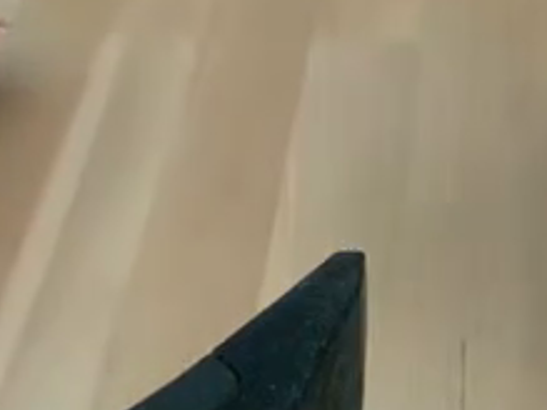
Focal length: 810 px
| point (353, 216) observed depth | 11.9 inches |
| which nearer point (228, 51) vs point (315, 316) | Point (315, 316) |
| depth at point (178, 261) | 12.1 inches |
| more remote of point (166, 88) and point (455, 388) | Point (166, 88) |
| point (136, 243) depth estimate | 12.4 inches |
